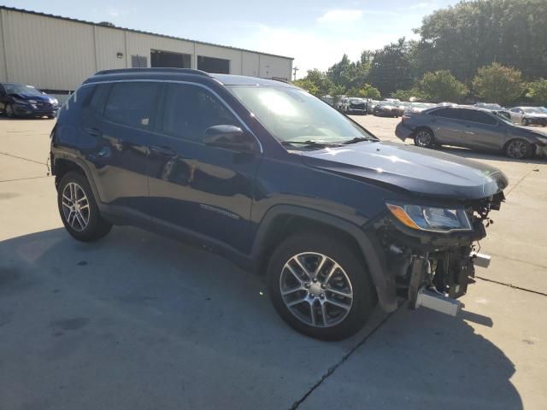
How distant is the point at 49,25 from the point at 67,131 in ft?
92.6

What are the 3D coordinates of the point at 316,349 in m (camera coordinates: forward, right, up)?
(3.05, 0.29, -0.99)

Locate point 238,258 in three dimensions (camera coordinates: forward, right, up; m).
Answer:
(3.40, -0.26, -0.41)

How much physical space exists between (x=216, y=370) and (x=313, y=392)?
2.02ft

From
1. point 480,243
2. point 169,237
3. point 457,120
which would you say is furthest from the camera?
point 457,120

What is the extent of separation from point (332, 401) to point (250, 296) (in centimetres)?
139

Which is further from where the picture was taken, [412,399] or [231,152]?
[231,152]

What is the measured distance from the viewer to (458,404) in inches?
102

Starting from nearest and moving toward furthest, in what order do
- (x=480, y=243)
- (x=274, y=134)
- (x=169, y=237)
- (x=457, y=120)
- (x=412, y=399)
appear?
(x=412, y=399) < (x=274, y=134) < (x=169, y=237) < (x=480, y=243) < (x=457, y=120)

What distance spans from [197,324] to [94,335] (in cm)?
71

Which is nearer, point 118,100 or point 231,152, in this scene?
point 231,152

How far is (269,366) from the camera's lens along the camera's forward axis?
2.86m

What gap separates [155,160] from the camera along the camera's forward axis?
3.86 m

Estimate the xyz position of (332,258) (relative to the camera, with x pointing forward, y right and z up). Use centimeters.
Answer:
(294, 39, -35)

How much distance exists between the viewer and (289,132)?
3.45 metres

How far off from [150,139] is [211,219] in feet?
3.22

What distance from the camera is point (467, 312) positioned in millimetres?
3367

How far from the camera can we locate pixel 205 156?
11.5 feet

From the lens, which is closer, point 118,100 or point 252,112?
point 252,112

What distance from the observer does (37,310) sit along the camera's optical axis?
3.42 m

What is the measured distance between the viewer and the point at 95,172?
441 centimetres

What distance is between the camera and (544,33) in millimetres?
72438

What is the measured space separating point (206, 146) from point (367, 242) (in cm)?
150
